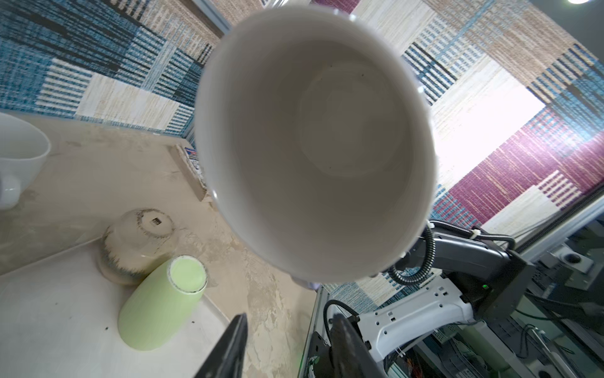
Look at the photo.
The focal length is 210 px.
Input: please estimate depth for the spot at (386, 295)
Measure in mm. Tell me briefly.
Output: The estimated depth of the spot at (386, 295) from the camera is 696 millimetres.
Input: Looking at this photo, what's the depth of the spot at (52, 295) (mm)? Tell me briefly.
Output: From the viewpoint of this photo, the spot at (52, 295) is 258 millimetres away.
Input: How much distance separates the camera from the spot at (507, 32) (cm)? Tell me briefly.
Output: From where the picture was taken, the spot at (507, 32) is about 55.0 centimetres away.
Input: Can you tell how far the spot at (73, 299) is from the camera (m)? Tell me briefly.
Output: Looking through the camera, the spot at (73, 299) is about 0.269 metres away.
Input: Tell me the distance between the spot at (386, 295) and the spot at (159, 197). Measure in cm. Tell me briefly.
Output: From the spot at (386, 295) to the spot at (159, 197) it is 72.8 centimetres.
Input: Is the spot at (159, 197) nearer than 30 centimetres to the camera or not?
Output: no
